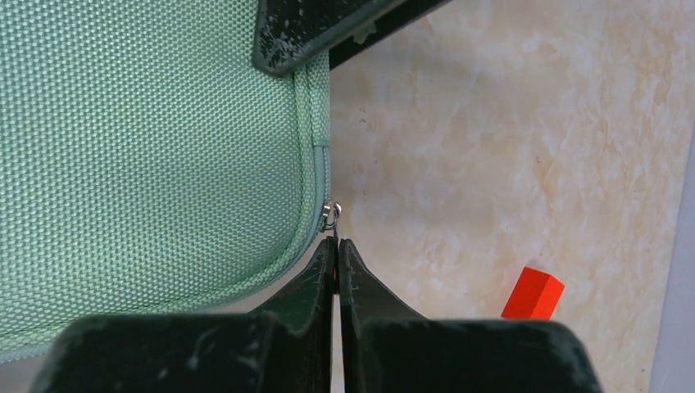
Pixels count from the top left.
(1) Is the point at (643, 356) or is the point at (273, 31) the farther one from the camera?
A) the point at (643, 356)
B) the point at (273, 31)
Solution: A) the point at (643, 356)
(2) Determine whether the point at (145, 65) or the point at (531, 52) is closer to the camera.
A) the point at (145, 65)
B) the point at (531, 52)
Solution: A) the point at (145, 65)
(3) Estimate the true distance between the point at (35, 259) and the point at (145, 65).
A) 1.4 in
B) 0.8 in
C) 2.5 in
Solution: C) 2.5 in
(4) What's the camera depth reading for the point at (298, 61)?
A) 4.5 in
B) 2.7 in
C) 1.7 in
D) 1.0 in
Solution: A) 4.5 in
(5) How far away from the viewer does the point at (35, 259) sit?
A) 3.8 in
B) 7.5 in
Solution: A) 3.8 in
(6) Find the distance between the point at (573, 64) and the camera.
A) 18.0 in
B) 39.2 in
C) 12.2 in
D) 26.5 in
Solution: C) 12.2 in
